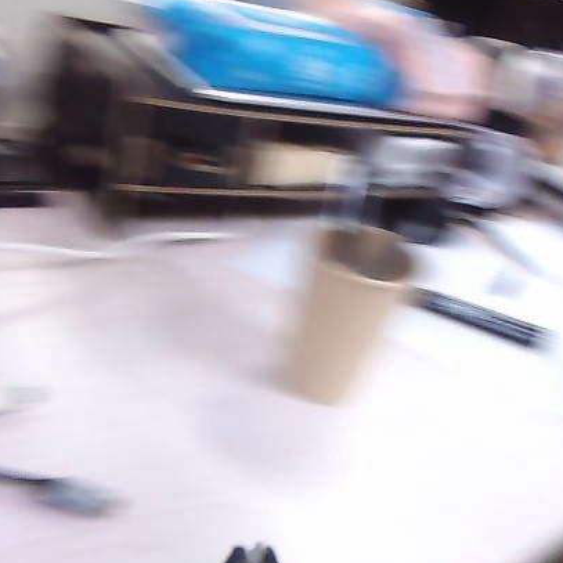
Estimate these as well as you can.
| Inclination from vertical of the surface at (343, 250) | 16 degrees |
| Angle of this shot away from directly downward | 62 degrees |
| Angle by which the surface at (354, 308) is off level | 83 degrees |
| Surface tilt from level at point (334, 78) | 89 degrees |
